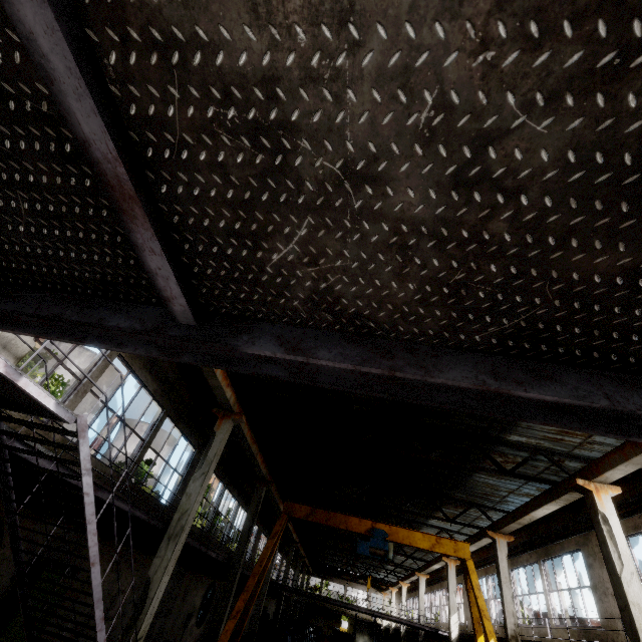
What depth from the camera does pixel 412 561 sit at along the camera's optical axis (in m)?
35.8

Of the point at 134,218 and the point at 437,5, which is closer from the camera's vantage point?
the point at 437,5

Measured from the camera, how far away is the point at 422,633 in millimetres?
27109

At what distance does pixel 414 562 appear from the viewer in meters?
33.5

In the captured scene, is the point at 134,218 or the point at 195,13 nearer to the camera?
the point at 195,13

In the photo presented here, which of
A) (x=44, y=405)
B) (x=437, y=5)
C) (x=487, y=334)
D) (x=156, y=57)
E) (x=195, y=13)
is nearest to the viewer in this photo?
(x=437, y=5)

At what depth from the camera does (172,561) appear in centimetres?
910

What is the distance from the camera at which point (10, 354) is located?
429 cm

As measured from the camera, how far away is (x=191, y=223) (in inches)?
49.9

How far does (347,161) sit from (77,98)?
796mm

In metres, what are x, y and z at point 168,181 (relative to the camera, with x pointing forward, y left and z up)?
(1.15, 0.55, 0.50)

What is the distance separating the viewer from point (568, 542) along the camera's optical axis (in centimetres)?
1514

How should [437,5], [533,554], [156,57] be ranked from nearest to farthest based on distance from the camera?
[437,5] → [156,57] → [533,554]

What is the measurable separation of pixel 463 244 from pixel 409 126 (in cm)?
42

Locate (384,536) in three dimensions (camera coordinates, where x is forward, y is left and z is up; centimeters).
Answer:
(1579, -313, -1058)

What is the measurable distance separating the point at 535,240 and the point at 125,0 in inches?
51.7

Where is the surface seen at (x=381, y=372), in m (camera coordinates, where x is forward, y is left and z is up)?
(1.42, -0.27, -0.23)

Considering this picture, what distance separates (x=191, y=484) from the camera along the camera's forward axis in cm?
1034

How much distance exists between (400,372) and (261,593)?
2734 centimetres

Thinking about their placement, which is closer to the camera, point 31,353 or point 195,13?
point 195,13

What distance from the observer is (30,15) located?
80cm

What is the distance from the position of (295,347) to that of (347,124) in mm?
927

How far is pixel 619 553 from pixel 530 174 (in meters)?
12.9
